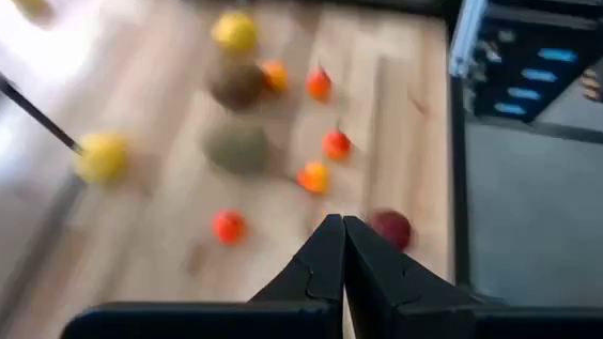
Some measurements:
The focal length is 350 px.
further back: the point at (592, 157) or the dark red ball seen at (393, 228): The point at (592, 157).
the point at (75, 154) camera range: 40.0 cm.
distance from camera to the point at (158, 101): 43.8 cm.
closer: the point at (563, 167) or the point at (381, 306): The point at (381, 306).
